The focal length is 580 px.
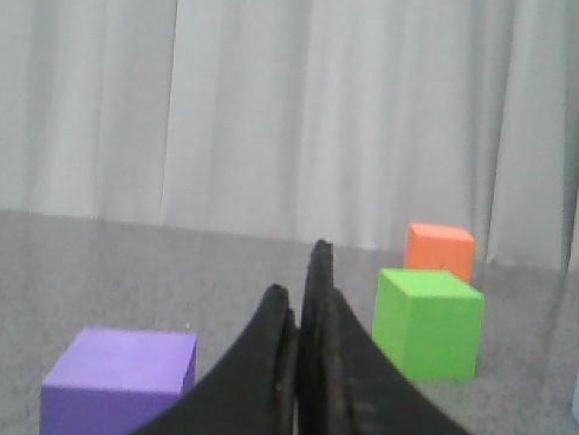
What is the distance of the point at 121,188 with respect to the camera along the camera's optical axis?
792mm

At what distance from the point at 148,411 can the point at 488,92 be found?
0.634 meters

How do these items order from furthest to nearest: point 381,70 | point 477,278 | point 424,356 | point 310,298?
1. point 381,70
2. point 477,278
3. point 424,356
4. point 310,298

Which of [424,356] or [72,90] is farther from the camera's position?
[72,90]

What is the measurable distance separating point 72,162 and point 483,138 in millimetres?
549

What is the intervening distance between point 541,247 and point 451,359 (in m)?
0.410

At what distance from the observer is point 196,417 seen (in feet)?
0.234

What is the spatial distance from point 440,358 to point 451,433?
0.369m

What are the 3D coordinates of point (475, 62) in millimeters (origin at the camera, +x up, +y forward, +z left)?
(201, 738, -241)

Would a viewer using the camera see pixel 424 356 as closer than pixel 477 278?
Yes

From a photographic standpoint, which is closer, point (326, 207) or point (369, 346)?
point (369, 346)

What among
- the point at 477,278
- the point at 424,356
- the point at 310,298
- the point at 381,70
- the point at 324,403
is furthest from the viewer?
the point at 381,70

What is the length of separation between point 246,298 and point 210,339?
0.101m

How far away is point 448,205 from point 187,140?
0.359 metres

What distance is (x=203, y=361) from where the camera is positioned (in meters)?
0.421

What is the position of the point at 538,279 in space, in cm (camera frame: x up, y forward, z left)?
(-7.7, 71.3, -30.7)

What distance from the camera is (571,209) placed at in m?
0.759

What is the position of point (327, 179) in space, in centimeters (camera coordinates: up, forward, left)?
(5.2, 77.3, -5.2)

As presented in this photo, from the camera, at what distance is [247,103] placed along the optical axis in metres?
0.761

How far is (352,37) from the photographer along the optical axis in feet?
2.418

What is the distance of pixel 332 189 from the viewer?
77.6cm

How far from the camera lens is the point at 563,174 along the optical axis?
742mm

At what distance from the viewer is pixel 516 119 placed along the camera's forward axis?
0.725 meters
